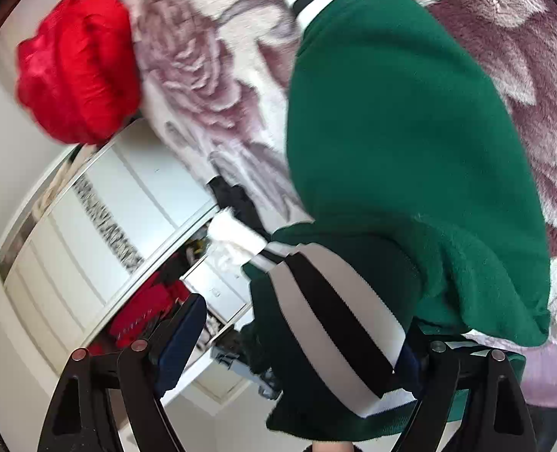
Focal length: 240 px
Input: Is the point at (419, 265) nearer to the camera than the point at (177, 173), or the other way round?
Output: point at (419, 265)
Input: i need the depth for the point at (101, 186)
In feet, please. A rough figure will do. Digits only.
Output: 4
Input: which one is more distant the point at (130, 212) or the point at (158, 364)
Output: point at (130, 212)
